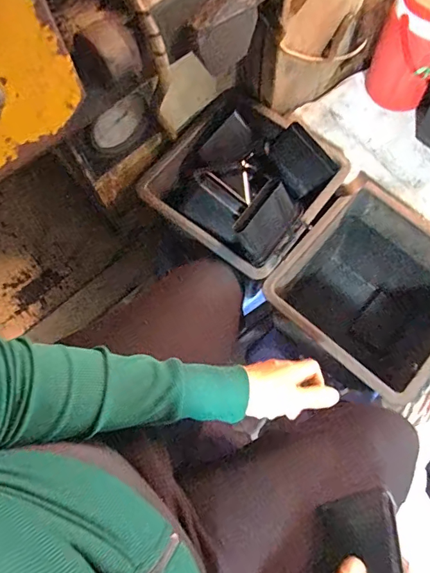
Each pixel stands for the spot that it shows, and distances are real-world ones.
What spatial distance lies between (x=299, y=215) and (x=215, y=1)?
0.308 meters

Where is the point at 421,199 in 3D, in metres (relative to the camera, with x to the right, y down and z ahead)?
(0.361, -0.152, 0.728)

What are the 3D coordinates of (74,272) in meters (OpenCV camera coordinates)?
(-0.284, -0.029, 0.878)

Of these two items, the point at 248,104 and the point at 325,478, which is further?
the point at 248,104

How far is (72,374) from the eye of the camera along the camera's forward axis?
38.4 cm

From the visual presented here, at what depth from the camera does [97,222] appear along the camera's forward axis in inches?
33.41

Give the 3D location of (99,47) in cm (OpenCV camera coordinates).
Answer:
(-9.8, -20.3, 36.7)

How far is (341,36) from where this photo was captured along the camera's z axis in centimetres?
71.5

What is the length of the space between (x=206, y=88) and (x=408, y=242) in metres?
0.417

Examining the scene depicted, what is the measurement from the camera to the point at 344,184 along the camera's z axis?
0.729m

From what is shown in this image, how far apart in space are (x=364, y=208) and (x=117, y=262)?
1.651 ft

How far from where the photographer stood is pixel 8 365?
355mm

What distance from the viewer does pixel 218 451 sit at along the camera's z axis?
533 millimetres

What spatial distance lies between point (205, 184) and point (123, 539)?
1.604 ft

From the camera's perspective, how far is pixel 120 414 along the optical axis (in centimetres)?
39.7

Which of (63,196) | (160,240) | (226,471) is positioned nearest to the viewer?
(226,471)

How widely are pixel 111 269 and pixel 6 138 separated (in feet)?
1.805

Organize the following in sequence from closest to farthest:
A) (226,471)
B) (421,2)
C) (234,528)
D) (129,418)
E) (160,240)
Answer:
(129,418)
(234,528)
(226,471)
(421,2)
(160,240)

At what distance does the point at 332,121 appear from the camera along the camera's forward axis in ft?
2.529

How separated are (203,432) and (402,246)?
458 mm

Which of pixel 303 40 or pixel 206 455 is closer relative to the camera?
pixel 206 455

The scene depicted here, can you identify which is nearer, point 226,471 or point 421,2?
point 226,471

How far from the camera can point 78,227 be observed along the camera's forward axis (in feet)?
2.776
